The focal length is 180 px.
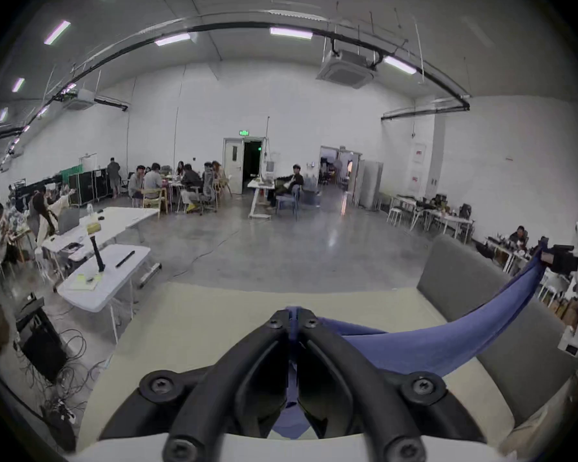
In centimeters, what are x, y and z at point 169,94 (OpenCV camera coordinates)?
(-458.6, -521.7, 475.3)

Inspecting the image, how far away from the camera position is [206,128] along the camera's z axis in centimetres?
555.6

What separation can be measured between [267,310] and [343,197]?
739.3cm

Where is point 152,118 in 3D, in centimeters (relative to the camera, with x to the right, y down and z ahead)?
(-537.0, -441.3, 497.4)

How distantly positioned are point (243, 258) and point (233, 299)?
4.930ft

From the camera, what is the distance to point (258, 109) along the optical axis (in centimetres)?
554.6

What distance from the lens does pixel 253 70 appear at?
4921 mm

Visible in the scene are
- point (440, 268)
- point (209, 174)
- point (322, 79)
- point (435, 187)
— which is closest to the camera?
point (440, 268)

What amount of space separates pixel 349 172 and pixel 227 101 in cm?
569.7

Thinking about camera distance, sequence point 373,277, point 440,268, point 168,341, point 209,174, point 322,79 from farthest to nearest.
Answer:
point 209,174, point 322,79, point 373,277, point 440,268, point 168,341

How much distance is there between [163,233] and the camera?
113.73 inches

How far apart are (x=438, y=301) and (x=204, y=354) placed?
59.04 inches

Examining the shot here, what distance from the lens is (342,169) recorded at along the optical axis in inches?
291.83

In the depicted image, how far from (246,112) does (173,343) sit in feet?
22.495

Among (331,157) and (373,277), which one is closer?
(373,277)

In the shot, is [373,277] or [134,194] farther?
[134,194]

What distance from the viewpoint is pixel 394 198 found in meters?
5.448

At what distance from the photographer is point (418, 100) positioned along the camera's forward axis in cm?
527.8

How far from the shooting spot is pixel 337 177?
7.520 metres

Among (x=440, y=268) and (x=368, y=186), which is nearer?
(x=440, y=268)

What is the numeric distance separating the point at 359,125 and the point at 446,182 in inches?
166.95

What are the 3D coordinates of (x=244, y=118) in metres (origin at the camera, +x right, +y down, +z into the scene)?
(-1.574, -3.978, 5.620)

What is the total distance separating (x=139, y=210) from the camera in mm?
1630
